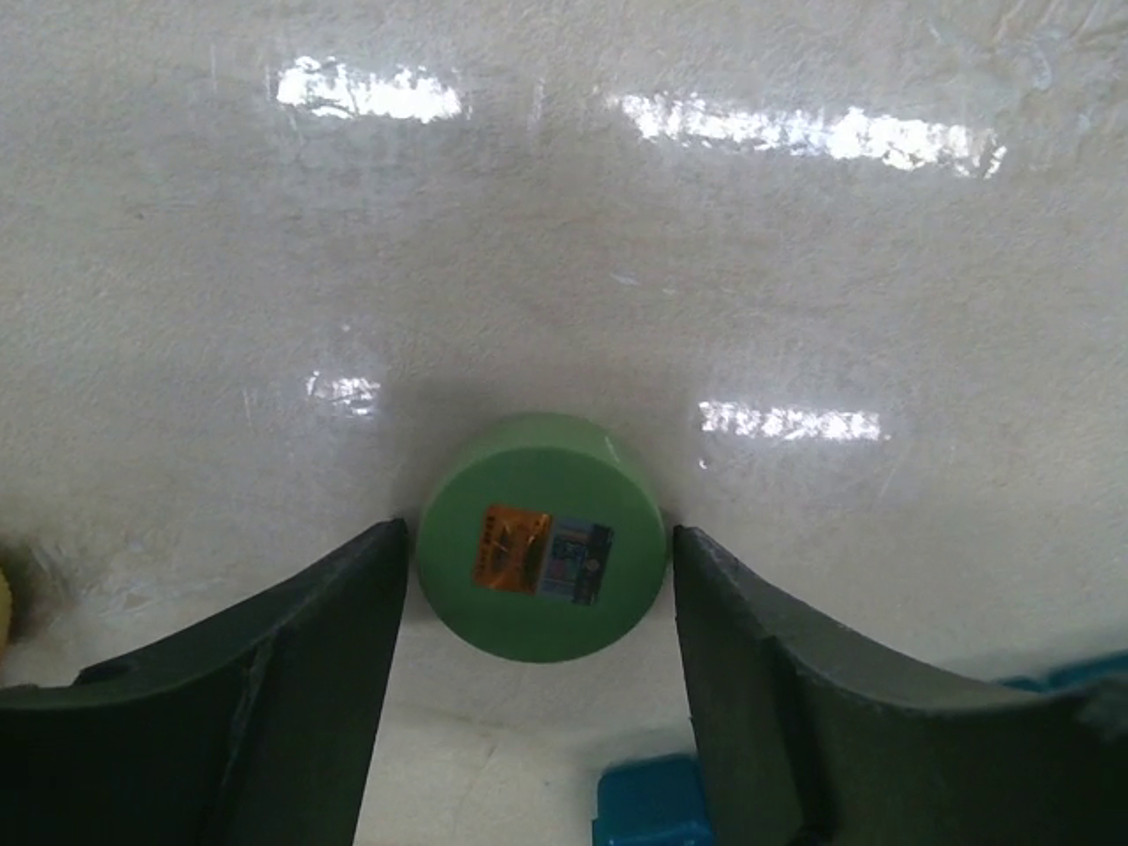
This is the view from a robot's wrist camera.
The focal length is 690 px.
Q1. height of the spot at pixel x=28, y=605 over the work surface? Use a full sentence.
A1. Relative to the work surface, the height of the spot at pixel x=28, y=605 is 0.0 cm.

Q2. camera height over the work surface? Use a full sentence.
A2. The camera is 13.6 cm above the work surface.

